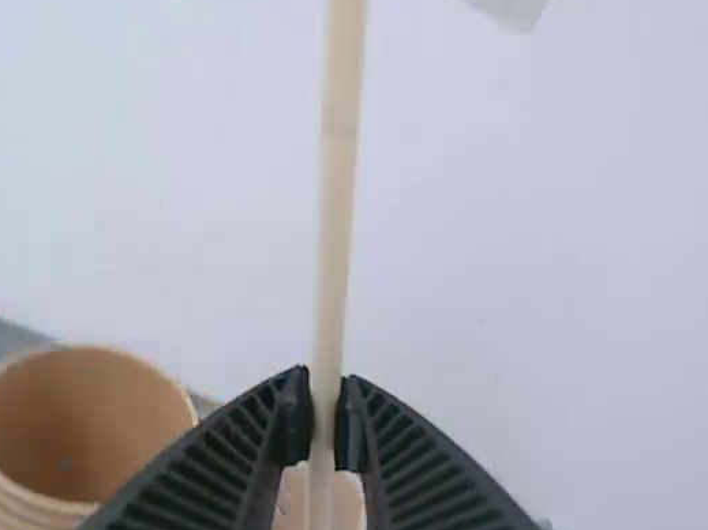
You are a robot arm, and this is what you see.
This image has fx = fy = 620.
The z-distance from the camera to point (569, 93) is 0.363 m.
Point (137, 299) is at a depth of 0.467 m.
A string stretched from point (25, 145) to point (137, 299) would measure 0.132 m.
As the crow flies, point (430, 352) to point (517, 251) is 0.096 m.
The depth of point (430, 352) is 0.439 m.
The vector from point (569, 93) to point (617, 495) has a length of 0.295 m.
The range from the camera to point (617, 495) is 0.460 m.
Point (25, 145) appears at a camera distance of 0.434 m.
